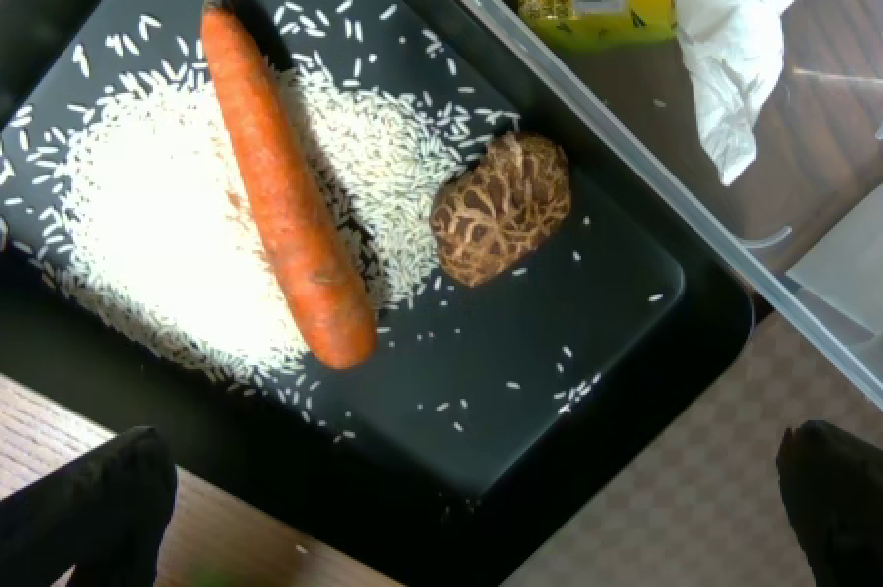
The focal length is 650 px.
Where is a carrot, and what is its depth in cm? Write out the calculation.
Location: (322, 286)
Endpoints: (203, 19), (356, 363)
Size in the image = √((356 - 203)² + (363 - 19)²) = 376 px
Physical size ≈ 13.1 cm
Distance = focal length × physical size / size in the image = 650 × 13.1 / 376 = 22.6 cm
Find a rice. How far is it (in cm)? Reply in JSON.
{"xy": [167, 272], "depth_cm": 24.7}
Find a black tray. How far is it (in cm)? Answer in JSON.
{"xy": [437, 500], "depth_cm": 30.9}
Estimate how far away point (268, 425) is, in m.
0.274
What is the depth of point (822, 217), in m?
0.292
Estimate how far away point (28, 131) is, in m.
0.221
